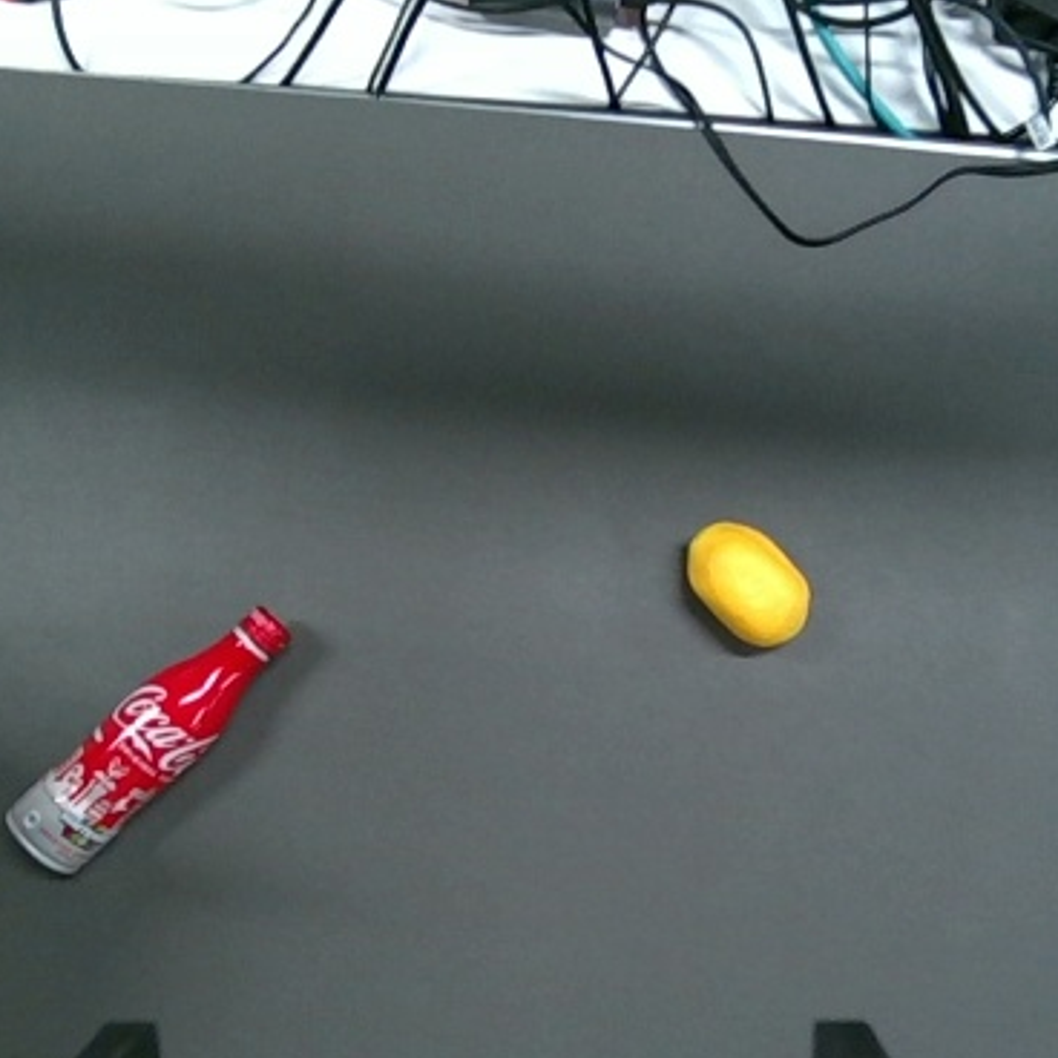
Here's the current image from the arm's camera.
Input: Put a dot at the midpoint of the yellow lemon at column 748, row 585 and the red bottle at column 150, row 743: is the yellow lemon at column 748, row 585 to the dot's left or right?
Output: right
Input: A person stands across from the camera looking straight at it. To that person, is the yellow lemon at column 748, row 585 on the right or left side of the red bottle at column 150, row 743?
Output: left
